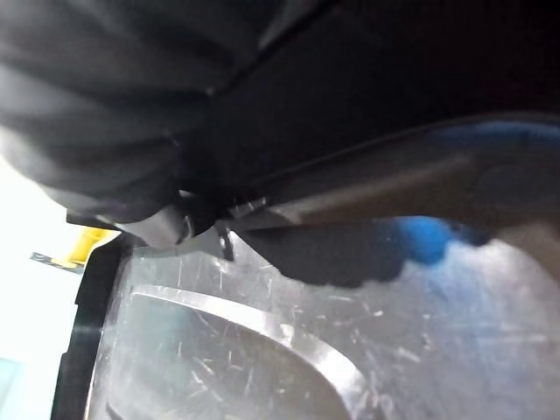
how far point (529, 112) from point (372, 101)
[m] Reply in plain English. The straight-line distance between point (529, 112) and point (372, 101) is 0.04 meters.
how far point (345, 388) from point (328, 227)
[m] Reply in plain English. The straight-line distance between point (345, 388) and point (328, 227) is 0.05 meters.
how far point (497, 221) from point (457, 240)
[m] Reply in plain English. The straight-line distance between point (497, 221) and point (457, 240) is 0.01 meters.
